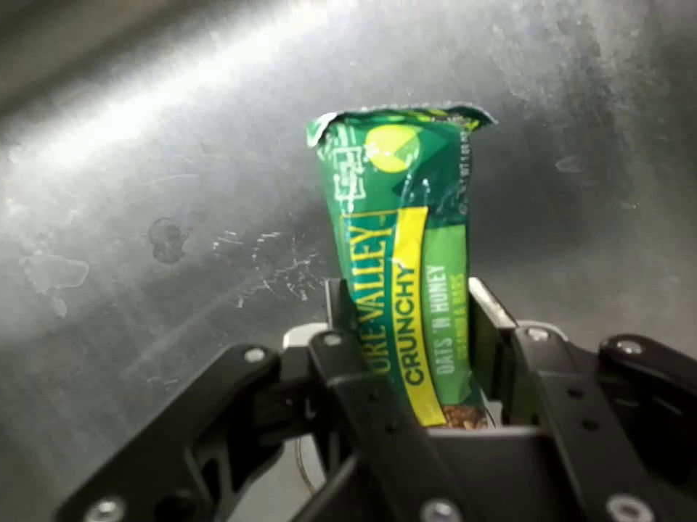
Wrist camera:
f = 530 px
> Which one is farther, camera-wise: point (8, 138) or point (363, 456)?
point (8, 138)
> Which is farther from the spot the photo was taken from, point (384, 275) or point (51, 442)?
point (51, 442)
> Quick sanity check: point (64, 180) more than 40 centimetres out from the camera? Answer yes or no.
no
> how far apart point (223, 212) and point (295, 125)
about 5.6 centimetres
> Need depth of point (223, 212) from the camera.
about 26.0 centimetres
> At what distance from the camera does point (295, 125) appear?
about 24.6 centimetres
